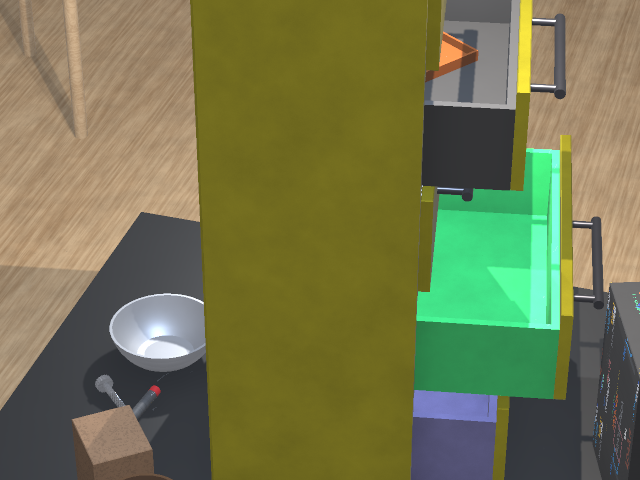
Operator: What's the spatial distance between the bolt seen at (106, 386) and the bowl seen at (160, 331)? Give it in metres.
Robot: 0.12
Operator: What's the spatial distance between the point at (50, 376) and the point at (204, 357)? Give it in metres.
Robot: 0.18
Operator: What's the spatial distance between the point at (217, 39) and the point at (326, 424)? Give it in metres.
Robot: 0.44
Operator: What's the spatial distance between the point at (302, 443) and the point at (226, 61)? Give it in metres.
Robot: 0.44
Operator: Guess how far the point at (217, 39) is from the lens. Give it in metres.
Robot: 1.61
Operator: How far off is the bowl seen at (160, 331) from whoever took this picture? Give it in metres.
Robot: 2.13
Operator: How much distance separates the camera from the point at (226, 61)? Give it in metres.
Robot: 1.62
